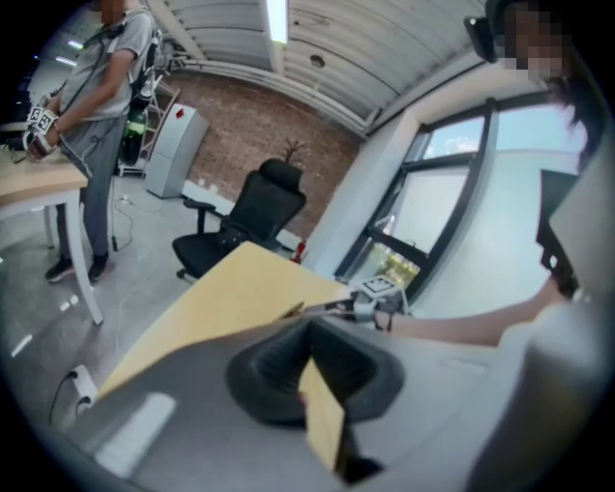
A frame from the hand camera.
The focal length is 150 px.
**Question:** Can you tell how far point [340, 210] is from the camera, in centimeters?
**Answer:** It's 180.2 centimeters away.

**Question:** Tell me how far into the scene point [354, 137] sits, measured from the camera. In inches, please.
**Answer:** Depth: 88.1 inches.

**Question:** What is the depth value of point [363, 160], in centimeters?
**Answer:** Close to 190.1 centimeters.

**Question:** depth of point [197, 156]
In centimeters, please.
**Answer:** Around 206.8 centimeters.

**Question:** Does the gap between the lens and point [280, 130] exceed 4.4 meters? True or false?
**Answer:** False

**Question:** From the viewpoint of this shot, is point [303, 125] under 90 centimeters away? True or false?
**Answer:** False

